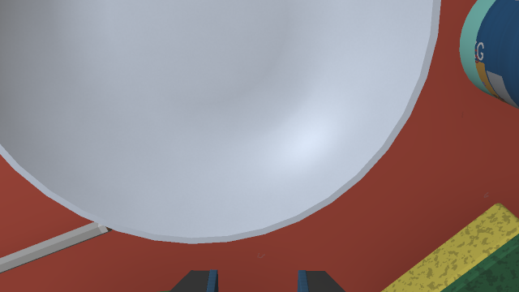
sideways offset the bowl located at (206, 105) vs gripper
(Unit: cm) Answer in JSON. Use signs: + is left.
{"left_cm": 2.4}

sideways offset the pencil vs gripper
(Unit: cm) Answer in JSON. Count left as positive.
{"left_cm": 10.5}

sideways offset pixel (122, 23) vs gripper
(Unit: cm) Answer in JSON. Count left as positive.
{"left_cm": 5.9}

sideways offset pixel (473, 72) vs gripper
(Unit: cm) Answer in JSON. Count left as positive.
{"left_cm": -9.6}

